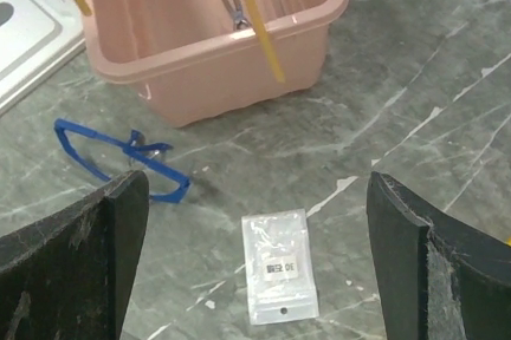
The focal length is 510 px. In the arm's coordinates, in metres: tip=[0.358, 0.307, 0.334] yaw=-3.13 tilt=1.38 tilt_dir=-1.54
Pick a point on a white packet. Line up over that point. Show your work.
White packet: pixel (283, 300)
Spot straight below the gripper: (296, 331)
Gap right in the image ≈ -0.012 m
Gap up in the image ≈ 0.024 m
Image right, in the arm's axes = (cos(yaw), sin(yaw)) = (cos(-3.13), sin(-3.13)) = (-1.000, -0.012)
Image up, in the arm's axes = (-sin(yaw), cos(yaw)) = (0.012, -1.000)
Move = gap right × image right + gap up × image up = -0.012 × (-1.000, -0.012) + 0.024 × (0.012, -1.000) = (0.012, -0.024) m
New position = tip + move = (0.358, 0.307) + (0.012, -0.024) = (0.370, 0.283) m
Length of the move = √(0.012² + (-0.024)²) = 0.027 m
Already lined up (within 0.02 m)? 0.027 ≥ 0.02, so no
